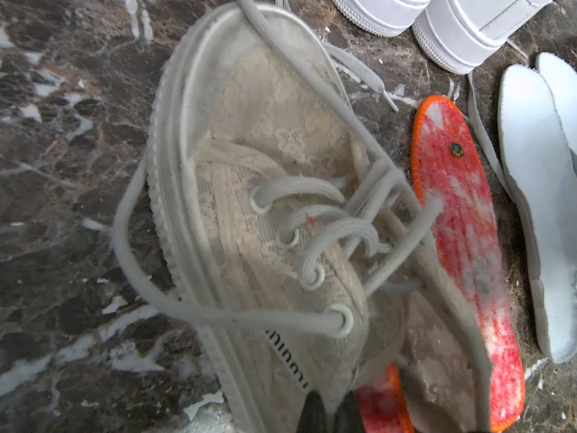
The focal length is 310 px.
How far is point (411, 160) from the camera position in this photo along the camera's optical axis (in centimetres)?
22.0

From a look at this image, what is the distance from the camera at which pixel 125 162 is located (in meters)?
0.148

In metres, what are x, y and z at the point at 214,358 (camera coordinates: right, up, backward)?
(-0.032, -0.058, -0.135)

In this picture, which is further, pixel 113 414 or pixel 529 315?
pixel 529 315

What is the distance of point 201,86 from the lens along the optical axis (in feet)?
0.385

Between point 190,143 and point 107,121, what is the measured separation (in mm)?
59

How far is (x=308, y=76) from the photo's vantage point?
13.4 centimetres

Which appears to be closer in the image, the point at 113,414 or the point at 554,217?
the point at 113,414

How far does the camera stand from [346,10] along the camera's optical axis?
21.3 cm

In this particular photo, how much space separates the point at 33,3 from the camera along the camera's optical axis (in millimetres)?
148

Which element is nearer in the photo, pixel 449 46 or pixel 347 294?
pixel 347 294

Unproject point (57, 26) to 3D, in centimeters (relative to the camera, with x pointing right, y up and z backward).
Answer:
(-10.0, 7.7, -15.0)

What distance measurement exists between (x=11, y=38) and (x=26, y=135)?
3.9cm

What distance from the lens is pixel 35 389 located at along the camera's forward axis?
0.121m

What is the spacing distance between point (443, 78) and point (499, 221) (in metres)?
0.127

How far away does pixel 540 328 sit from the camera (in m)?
0.229

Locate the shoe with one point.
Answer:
[272,154]

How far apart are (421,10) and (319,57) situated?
0.123m
